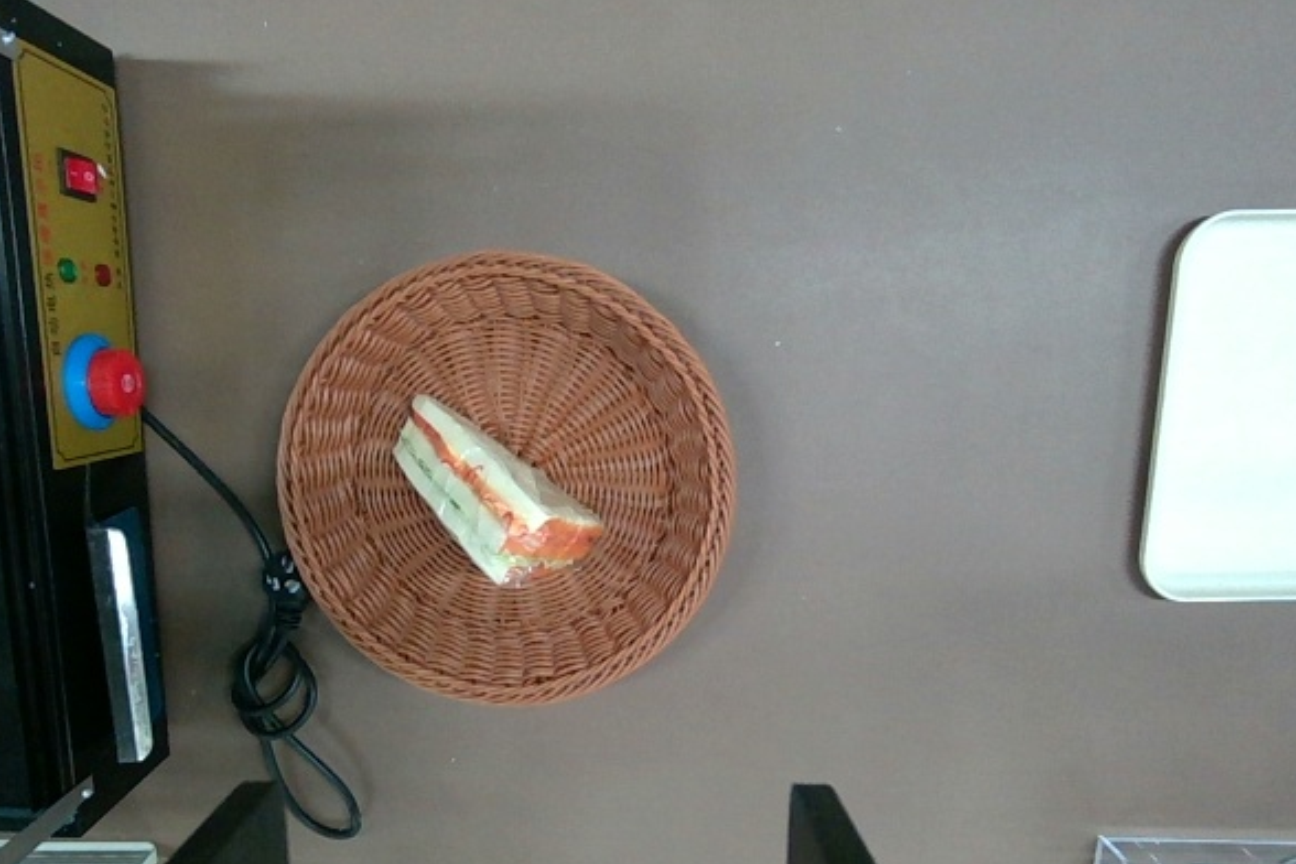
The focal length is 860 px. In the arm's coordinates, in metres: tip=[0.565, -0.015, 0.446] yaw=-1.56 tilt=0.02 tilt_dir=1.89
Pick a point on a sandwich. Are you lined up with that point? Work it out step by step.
Sandwich: at (497, 494)
Spot straight below the gripper: (598, 491)
Error right in the image ≈ -0.056 m
Error up in the image ≈ 0.011 m
Image right, in the arm's axes = (cos(yaw), sin(yaw)) = (cos(-1.56), sin(-1.56)) = (0.011, -1.000)
Image up, in the arm's axes = (-sin(yaw), cos(yaw)) = (1.000, 0.011)
Move = error right × image right + error up × image up = -0.056 × (0.011, -1.000) + 0.011 × (1.000, 0.011) = (0.010, 0.056) m
Target = tip + move = (0.565, -0.015) + (0.010, 0.056) = (0.575, 0.041) m
Length of the move = √(0.010² + 0.056²) = 0.057 m
Lined up (within 0.02 m)? 0.057 ≥ 0.02, so no
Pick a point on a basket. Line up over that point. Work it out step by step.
Basket: at (646, 355)
Spot straight below the gripper: (598, 491)
Error right in the image ≈ 0.032 m
Error up in the image ≈ 0.091 m
Image right, in the arm's axes = (cos(yaw), sin(yaw)) = (cos(-1.56), sin(-1.56)) = (0.011, -1.000)
Image up, in the arm's axes = (-sin(yaw), cos(yaw)) = (1.000, 0.011)
Move = error right × image right + error up × image up = 0.032 × (0.011, -1.000) + 0.091 × (1.000, 0.011) = (0.091, -0.031) m
Target = tip + move = (0.565, -0.015) + (0.091, -0.031) = (0.656, -0.046) m
Length of the move = √(0.091² + (-0.031)²) = 0.096 m
Lined up before the move (within 0.02 m)? 0.096 ≥ 0.02, so no
